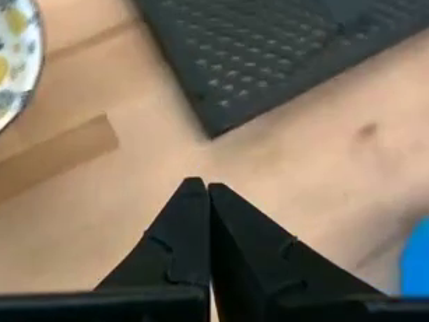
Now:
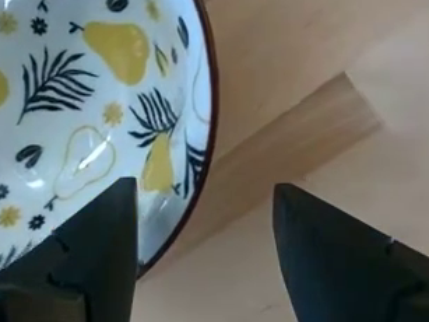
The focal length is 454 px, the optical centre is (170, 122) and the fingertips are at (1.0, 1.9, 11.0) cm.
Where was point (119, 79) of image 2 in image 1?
out of view
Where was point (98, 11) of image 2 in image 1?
out of view
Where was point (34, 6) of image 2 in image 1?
out of view
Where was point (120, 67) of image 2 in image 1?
out of view
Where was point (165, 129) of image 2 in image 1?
[8, 105]
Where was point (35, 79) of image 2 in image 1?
out of view
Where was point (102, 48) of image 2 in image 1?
out of view
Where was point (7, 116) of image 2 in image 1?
out of view
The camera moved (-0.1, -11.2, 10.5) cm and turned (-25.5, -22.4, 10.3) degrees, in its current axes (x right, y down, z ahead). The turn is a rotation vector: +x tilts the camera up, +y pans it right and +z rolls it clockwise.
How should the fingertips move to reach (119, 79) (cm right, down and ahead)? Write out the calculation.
In image 1: out of view, so can't triangulate
Estimated depth ≈ 14.3 cm
Right of the camera = (x - centre x) · depth / focal length = (119 - 170) · 14.3 / 454 = -1.6 cm
Down from the camera = (y - centre y) · depth / focal length = (79 - 122) · 14.3 / 454 = -1.4 cm
Offset = (right, down, depth) - fingertips = (-1.6, -1.4, 14.3) - (1.0, 1.9, 11.0) = (-2.6, -3.3, 3.3) cm
Would closing now pinch that exact spot? no
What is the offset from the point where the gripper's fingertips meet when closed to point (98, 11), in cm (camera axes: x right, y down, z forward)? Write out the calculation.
In image 1: out of view, so can't triangulate
Estimated depth ≈ 13.8 cm
Right of the camera = (x - centre x) · depth / focal length = (98 - 170) · 13.8 / 454 = -2.2 cm
Down from the camera = (y - centre y) · depth / focal length = (11 - 122) · 13.8 / 454 = -3.4 cm
Offset = (right, down, depth) - fingertips = (-2.2, -3.4, 13.8) - (1.0, 1.9, 11.0) = (-3.2, -5.3, 2.8) cm
Would closing now pinch that exact spot? no
